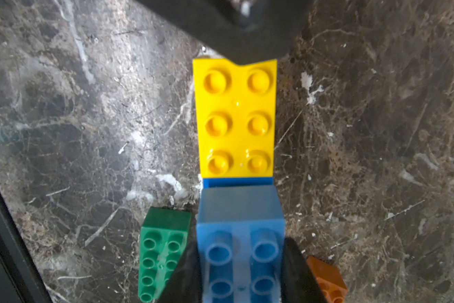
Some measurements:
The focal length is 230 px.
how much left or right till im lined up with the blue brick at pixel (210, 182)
left by 1.4 cm
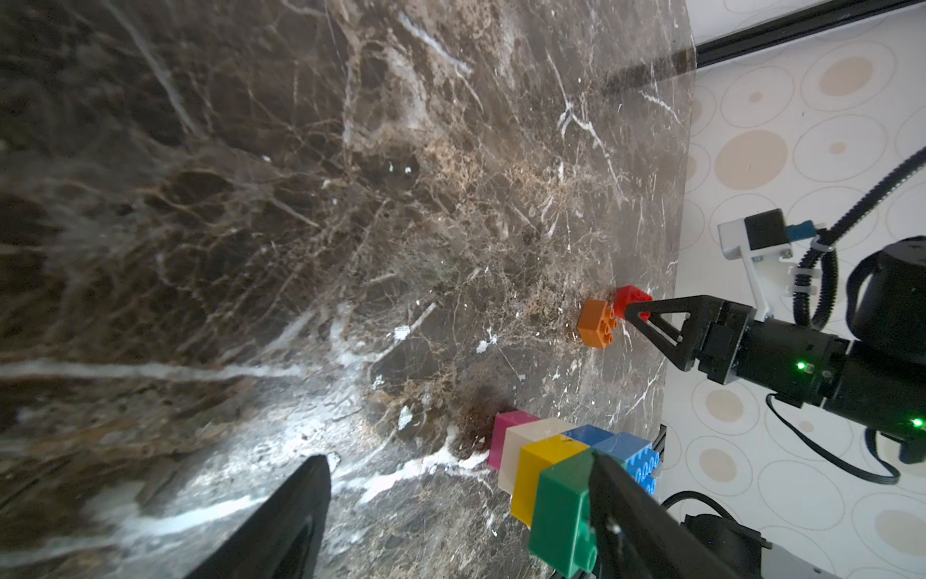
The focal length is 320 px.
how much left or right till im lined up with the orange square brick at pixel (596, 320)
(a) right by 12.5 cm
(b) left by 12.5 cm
(a) right by 12.5 cm
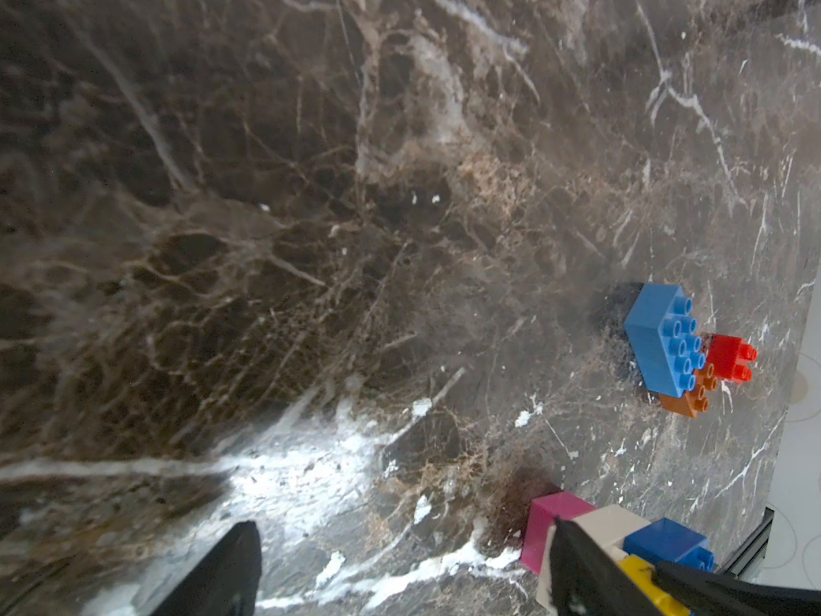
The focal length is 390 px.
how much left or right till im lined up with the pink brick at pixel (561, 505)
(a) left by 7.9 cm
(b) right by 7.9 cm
(b) right by 7.9 cm
